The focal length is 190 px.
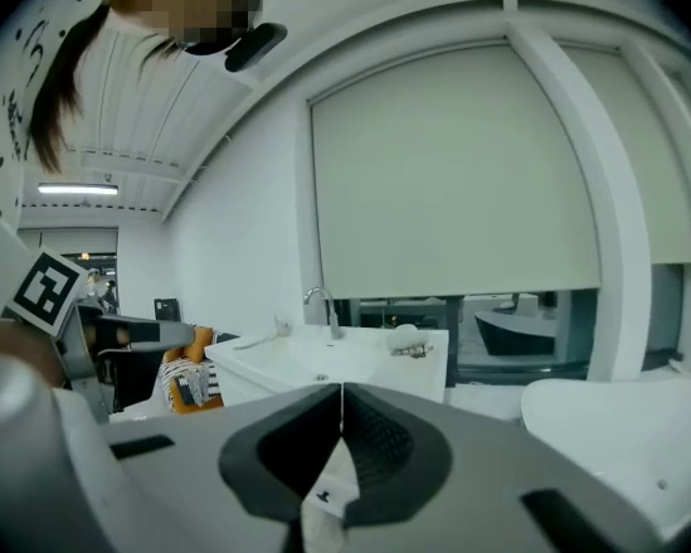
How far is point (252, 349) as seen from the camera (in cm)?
83.6

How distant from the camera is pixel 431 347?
26.18 inches

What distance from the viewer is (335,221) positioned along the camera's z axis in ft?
3.825

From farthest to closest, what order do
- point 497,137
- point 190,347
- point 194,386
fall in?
point 190,347 → point 194,386 → point 497,137

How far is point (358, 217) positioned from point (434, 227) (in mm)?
434

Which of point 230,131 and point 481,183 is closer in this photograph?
point 481,183

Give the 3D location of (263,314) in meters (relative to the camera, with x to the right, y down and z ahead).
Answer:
(-0.585, 0.267, 1.280)

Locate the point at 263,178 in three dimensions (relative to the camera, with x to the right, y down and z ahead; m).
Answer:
(-0.602, -0.731, 1.265)

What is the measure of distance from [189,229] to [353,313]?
2.432 meters

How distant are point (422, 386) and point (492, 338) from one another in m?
1.249

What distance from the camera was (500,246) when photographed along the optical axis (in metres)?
0.725

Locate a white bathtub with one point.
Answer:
(643, 428)

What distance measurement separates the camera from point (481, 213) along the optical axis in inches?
29.95

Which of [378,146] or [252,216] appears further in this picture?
[252,216]

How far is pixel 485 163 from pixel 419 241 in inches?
20.38

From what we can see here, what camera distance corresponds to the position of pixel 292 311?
1130mm

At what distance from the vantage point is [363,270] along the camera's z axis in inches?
42.50

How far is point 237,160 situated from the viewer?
1475 mm
